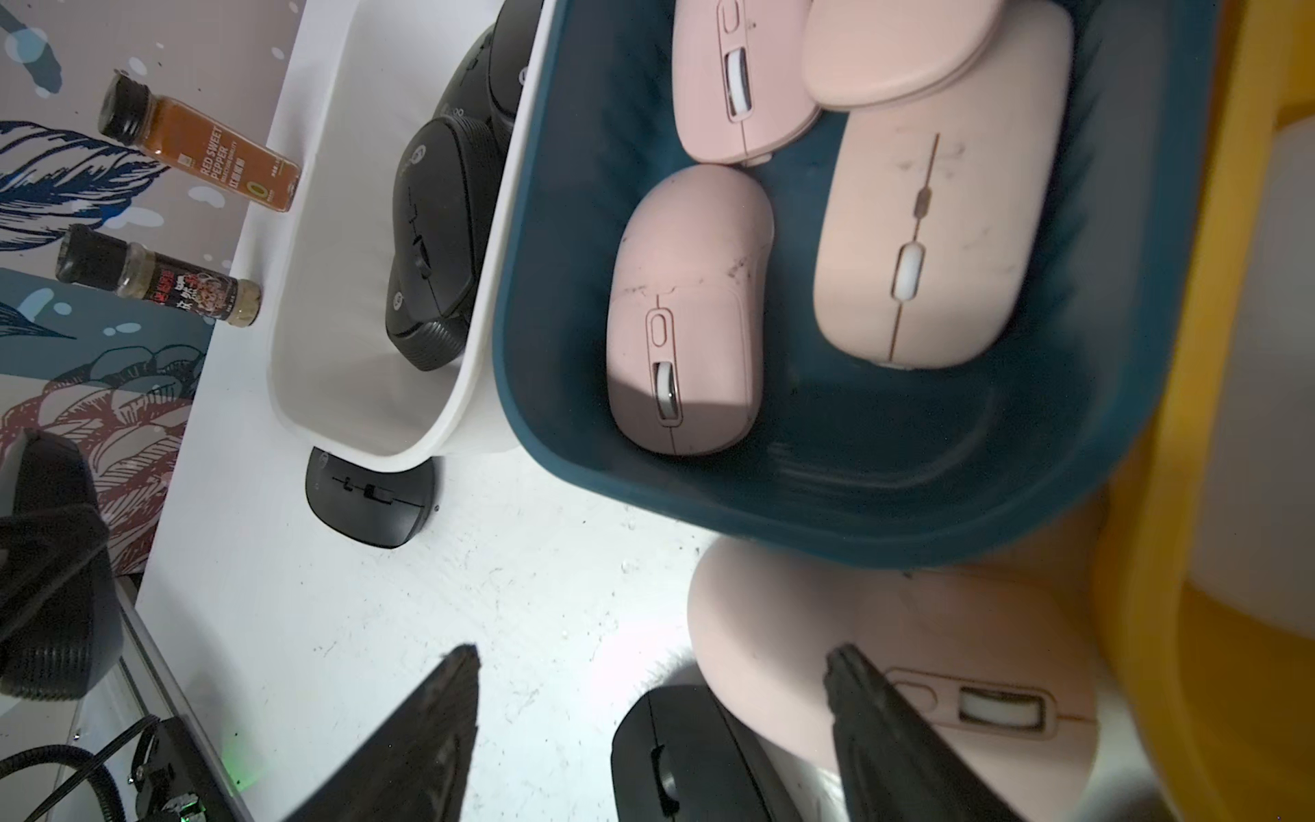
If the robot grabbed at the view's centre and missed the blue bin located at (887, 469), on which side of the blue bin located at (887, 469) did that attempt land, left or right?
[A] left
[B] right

A

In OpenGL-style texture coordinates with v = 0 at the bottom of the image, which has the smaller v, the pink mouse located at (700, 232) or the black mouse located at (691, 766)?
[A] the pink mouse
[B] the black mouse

B

